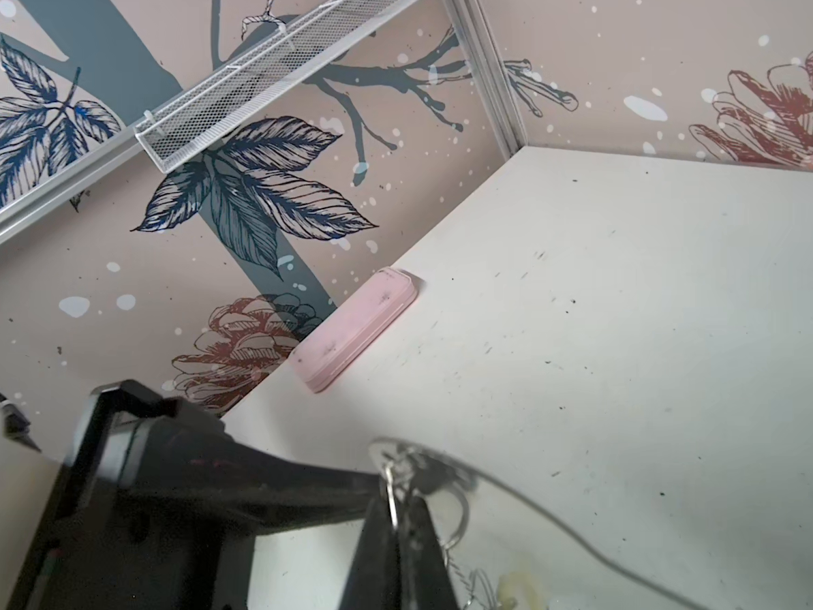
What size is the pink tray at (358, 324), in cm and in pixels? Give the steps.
True size ≈ 20.8 cm
Edge pixels: (300, 378), (408, 272)
Apparent size = √((408 − 300)² + (378 − 272)²) = 151 px
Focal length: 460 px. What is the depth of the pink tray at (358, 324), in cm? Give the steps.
Distance from the camera = focal length × true size / apparent size = 460 × 20.8 / 151 = 63.4 cm
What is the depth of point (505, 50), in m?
0.805
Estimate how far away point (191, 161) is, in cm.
66.5
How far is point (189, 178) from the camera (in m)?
0.669
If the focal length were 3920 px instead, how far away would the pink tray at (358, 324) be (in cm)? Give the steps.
Distance from the camera = focal length × true size / apparent size = 3920 × 20.8 / 151 = 540.0 cm
